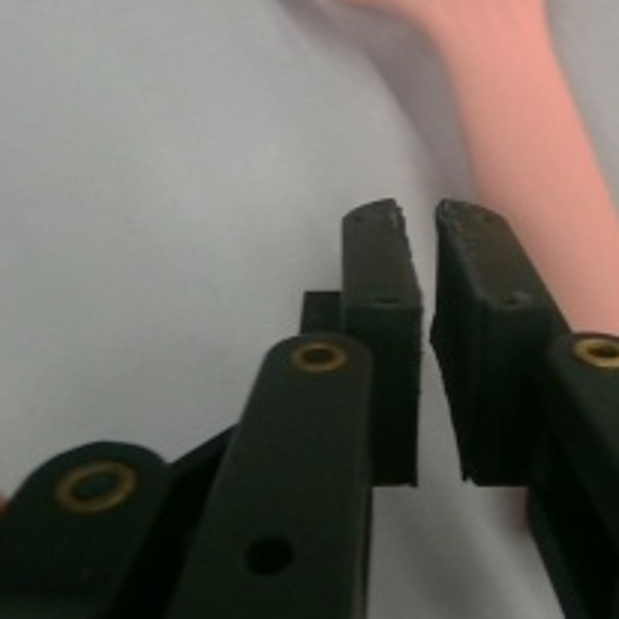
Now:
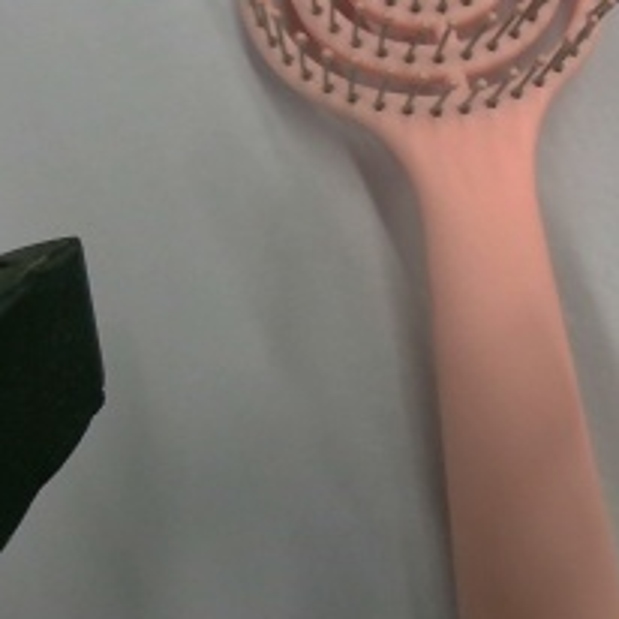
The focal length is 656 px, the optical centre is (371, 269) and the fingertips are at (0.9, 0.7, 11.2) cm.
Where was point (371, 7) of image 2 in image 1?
out of view
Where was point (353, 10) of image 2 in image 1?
out of view
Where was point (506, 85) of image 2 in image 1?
out of view
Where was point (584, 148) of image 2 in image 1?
[585, 33]
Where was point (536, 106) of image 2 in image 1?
out of view
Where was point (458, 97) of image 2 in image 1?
out of view
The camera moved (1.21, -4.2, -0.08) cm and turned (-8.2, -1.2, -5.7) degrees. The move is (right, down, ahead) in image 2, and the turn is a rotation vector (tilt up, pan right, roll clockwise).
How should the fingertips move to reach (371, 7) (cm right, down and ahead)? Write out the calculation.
Same point in image 1: out of view, so can't triangulate
Depth ≈ 12.8 cm
Right of the camera = (x - centre x) * depth / focal length = (371 - 371) * 12.8 / 656 = 0.0 cm
Down from the camera = (y - centre y) * depth / focal length = (7 - 269) * 12.8 / 656 = -5.1 cm
From the fingertips = (right, down, depth) - fingertips = (0.0, -5.1, 12.8) - (0.9, 0.7, 11.2) = (-0.9, -5.8, 1.6) cm
If I closed now, would that point be between the fingertips? no
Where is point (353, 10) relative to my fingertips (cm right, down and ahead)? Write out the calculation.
Same point in image 1: out of view, so can't triangulate
Depth ≈ 12.8 cm
Right of the camera = (x - centre x) * depth / focal length = (353 - 371) * 12.8 / 656 = -0.4 cm
Down from the camera = (y - centre y) * depth / focal length = (10 - 269) * 12.8 / 656 = -5.1 cm
From the fingertips = (right, down, depth) - fingertips = (-0.4, -5.1, 12.8) - (0.9, 0.7, 11.2) = (-1.3, -5.8, 1.6) cm
If I closed now, would that point be between the fingertips? no
